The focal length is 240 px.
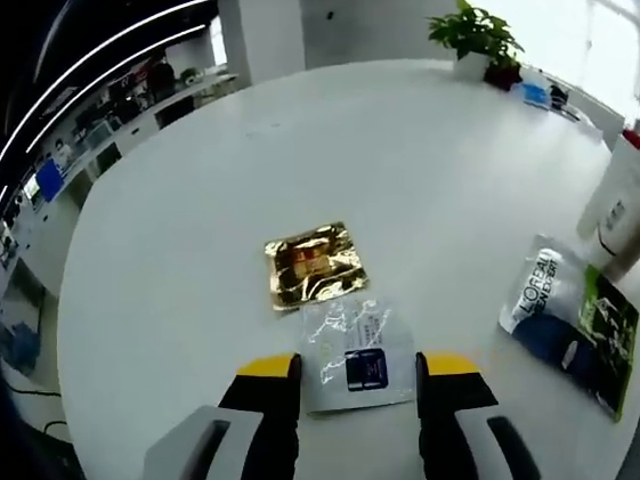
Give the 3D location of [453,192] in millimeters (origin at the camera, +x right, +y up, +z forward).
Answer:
(123, 46, 198)

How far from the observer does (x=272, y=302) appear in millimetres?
152

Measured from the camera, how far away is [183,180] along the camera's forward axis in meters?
0.299

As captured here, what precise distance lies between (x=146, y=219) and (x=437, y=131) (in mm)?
410

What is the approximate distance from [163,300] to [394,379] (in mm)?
181

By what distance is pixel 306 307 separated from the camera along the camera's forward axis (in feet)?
0.480

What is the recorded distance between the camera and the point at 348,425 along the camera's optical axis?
0.095 meters

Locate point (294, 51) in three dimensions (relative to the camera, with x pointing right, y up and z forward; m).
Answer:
(-0.355, 2.071, 2.066)

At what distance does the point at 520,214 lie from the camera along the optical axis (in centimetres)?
16.7

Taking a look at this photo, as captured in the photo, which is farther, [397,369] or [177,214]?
[177,214]

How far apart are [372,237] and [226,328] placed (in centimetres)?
12.2

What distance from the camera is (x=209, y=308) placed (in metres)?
0.156

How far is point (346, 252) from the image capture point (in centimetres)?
17.0

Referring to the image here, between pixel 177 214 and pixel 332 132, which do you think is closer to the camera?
pixel 177 214

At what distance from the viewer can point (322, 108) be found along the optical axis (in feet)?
1.302

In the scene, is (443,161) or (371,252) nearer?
(371,252)

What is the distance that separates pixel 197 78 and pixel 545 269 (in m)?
5.027

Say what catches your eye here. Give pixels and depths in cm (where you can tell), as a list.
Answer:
- gold sachet [315,265]: 16.7 cm
- clear sachet [354,355]
